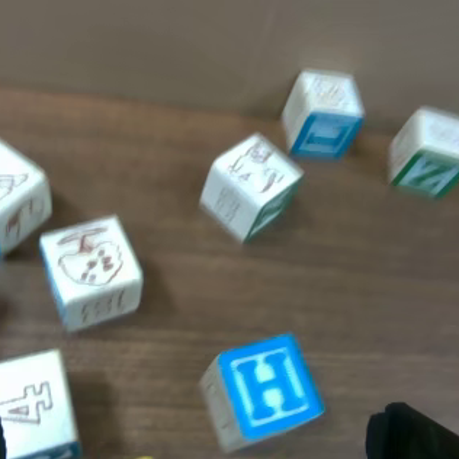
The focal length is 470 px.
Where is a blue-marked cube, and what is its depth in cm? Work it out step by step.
Location: (324, 109)
Opposite edges: (318, 157), (327, 71)
Apparent span = √((327 − 318)² + (157 − 71)²) = 86 px
Actual span ≈ 4.5 cm
Distance = focal length × actual span ÷ apparent span = 470 × 4.5 ÷ 86 = 24.6 cm
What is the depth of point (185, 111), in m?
0.264
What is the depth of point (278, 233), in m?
0.231
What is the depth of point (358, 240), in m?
0.238
